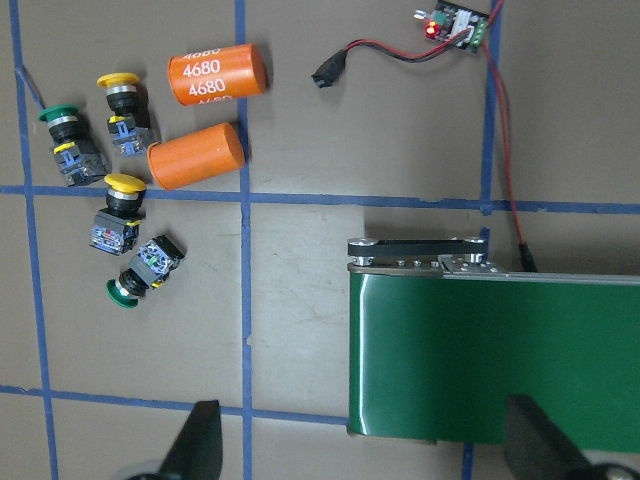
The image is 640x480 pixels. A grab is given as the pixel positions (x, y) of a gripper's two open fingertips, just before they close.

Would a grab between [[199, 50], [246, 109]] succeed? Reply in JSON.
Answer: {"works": true}

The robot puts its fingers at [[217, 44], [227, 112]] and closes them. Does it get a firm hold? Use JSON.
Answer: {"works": true}

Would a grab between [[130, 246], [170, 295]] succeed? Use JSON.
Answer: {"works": false, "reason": "blocked"}

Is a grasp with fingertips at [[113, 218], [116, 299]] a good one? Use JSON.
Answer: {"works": false, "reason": "slips"}

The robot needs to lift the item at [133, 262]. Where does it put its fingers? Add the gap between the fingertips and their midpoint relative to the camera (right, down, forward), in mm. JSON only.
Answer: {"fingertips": [[110, 263], [173, 291]], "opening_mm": 75, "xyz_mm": [-194, 38, 497]}

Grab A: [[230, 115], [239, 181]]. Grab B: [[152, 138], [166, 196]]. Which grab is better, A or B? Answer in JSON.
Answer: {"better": "A", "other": "blocked"}

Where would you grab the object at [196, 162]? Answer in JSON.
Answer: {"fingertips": [[193, 124], [211, 190]]}

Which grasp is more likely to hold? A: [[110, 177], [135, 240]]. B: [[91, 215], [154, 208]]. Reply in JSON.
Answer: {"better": "B", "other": "blocked"}

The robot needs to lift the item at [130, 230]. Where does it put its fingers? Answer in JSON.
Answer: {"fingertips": [[99, 203], [150, 222]]}

